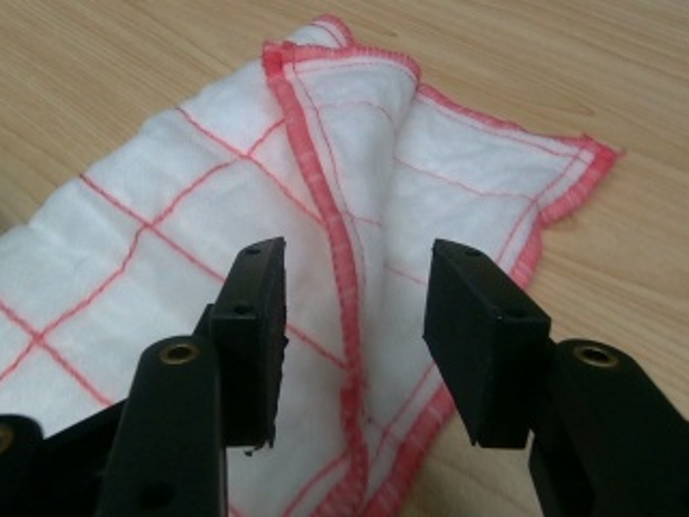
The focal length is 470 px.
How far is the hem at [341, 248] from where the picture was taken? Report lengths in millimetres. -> 128 mm
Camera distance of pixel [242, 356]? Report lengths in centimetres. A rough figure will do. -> 7 cm
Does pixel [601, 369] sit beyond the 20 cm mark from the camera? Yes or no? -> no
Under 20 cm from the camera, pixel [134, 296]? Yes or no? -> yes
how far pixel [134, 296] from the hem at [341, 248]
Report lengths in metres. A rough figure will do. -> 0.06 m
